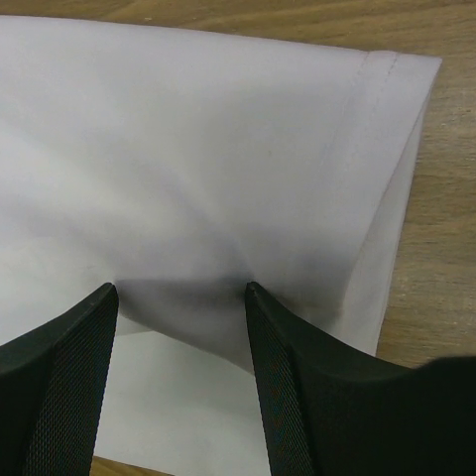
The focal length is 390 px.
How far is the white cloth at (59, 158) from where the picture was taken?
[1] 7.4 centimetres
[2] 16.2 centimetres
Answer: 2
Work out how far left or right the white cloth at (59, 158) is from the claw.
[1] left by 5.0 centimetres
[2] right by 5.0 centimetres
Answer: 1
